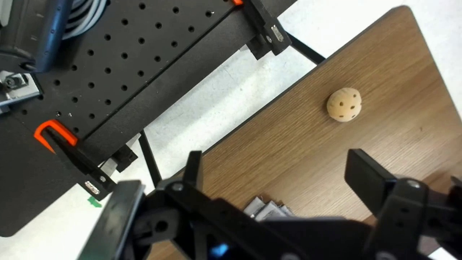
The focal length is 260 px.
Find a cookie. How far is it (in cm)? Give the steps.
Pixel: (344, 105)
Edges: (343, 87), (343, 122)
Size in the image = 122 - 87 = 35 px
True size ~ 5.1 cm
Distance from the camera = focal length * true size / size in the image = 260 * 5.1 / 35 = 37.9 cm
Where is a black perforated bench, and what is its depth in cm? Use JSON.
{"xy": [108, 68], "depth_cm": 30.3}
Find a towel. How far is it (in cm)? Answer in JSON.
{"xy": [269, 210], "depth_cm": 43.9}
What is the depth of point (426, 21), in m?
1.163
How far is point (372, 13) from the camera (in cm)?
112.4
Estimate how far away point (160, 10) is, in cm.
28.5
